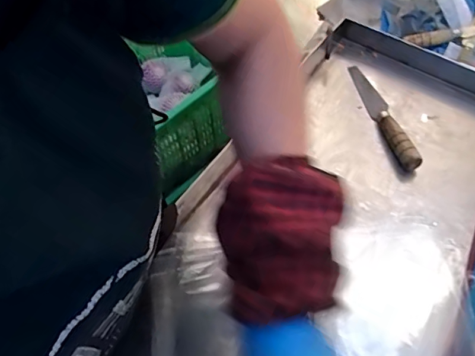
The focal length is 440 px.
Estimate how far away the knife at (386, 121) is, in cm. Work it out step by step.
Opposite edges: (352, 65), (415, 170)
Actual span parallel to the image plane: about 17.1 cm
Span in the image = sqrt((415 - 352)^2 + (170 - 65)^2) = 122 px
Depth = focal length * actual span / span in the image = 440 * 17.1 / 122 = 61.7 cm
